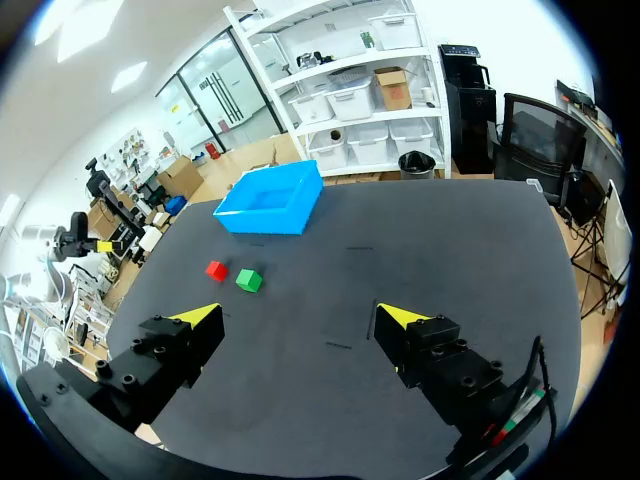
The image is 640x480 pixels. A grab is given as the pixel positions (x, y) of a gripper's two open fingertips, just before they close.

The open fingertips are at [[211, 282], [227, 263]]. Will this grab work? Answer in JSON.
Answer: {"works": true}

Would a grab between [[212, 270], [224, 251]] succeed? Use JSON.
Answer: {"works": false, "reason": "misses"}

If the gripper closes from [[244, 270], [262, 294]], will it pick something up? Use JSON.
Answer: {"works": true}

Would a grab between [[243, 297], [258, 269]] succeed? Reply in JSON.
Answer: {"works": true}

